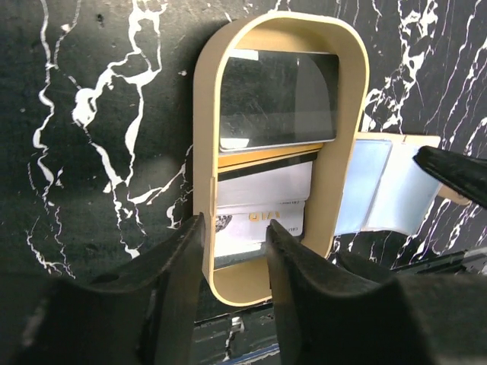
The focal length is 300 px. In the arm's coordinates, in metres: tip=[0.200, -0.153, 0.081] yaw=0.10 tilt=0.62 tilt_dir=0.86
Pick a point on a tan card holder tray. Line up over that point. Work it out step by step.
Tan card holder tray: at (240, 284)
Where the gripper would land: (214, 200)
Error right in the image: about 0.024 m
Error up in the image: about -0.086 m
Image right, in the arm's axes = (cos(yaw), sin(yaw)) = (cos(0.10), sin(0.10)) = (0.995, 0.100)
Image up, in the arm's axes = (-sin(yaw), cos(yaw)) = (-0.100, 0.995)
Move = error right * image right + error up * image up = 0.024 * (0.995, 0.100) + (-0.086) * (-0.100, 0.995) = (0.032, -0.083) m
Target = tip + move = (0.200, -0.153) + (0.032, -0.083) = (0.232, -0.236) m
Distance to move = sqrt(0.032^2 + (-0.083)^2) = 0.089 m
Lined up to begin with (within 0.02 m)? 0.089 >= 0.02, so no
